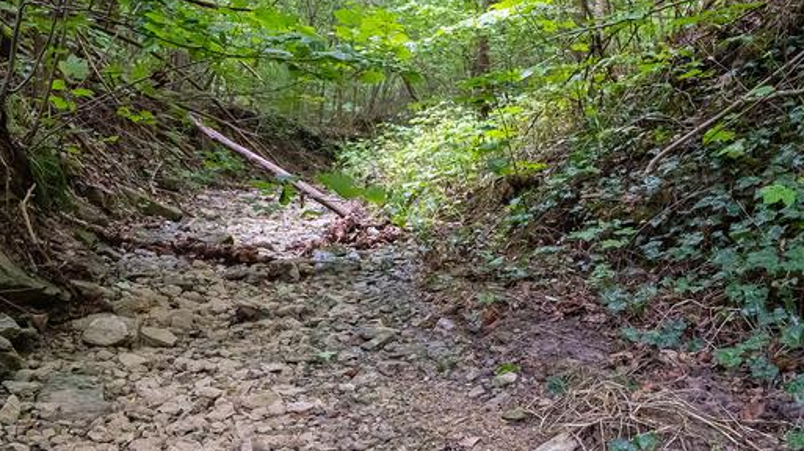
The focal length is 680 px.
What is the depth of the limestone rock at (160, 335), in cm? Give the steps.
Endpoints: (139, 333), (177, 340)
True span ~ 21.4 cm
Span in pixels = sqrt((177 - 139)**2 + (340 - 333)**2) = 39 px
Distance = focal length * true span / span in pixels = 680 * 21.4 / 39 = 373.1 cm
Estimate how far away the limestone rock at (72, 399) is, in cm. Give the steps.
Endpoints: (36, 398), (108, 403)
True span ~ 32.2 cm
Span in pixels = sqrt((108 - 36)**2 + (403 - 398)**2) = 72 px
Distance = focal length * true span / span in pixels = 680 * 32.2 / 72 = 304.1 cm
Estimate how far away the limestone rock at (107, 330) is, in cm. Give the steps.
Endpoints: (81, 330), (133, 330)
True span ~ 28.5 cm
Span in pixels = 133 - 81 = 52 px
Distance = focal length * true span / span in pixels = 680 * 28.5 / 52 = 372.7 cm
